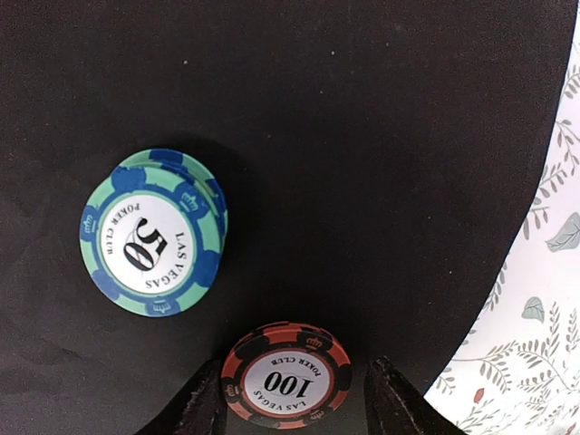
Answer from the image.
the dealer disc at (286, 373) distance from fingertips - 14 millimeters.
